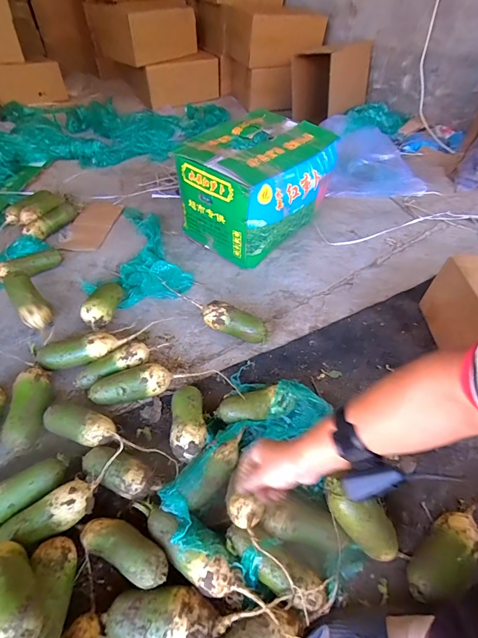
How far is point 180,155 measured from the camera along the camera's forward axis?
2.895 feet

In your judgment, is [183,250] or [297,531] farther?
[183,250]

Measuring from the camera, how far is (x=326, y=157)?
0.947m

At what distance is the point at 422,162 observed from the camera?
127.1 centimetres

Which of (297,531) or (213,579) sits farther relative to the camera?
(297,531)

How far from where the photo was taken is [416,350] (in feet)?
2.736

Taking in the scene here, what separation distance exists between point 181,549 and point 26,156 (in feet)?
4.839

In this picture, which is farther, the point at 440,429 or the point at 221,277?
the point at 221,277

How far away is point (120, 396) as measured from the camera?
0.688 m

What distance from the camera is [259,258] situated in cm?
100.5

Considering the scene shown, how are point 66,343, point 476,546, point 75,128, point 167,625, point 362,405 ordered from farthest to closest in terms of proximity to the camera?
1. point 75,128
2. point 66,343
3. point 476,546
4. point 167,625
5. point 362,405

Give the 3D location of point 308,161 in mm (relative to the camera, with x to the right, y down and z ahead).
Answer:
(189, -432, 902)

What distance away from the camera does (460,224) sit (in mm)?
1118

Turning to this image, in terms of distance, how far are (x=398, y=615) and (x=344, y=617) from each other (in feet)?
0.265

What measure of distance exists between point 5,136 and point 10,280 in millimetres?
778

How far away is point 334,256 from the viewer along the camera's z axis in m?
1.055

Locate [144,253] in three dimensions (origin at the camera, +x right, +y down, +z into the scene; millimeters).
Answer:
(-291, -200, 1009)

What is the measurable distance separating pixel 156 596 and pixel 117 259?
845 millimetres

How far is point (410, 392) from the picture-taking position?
366 mm

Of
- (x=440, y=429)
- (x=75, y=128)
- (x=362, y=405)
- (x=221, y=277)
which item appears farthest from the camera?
(x=75, y=128)

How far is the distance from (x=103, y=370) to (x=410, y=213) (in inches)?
43.73

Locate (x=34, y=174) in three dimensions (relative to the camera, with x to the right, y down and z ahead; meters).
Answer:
(-0.804, -0.568, 1.297)

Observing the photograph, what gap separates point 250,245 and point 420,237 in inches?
23.12
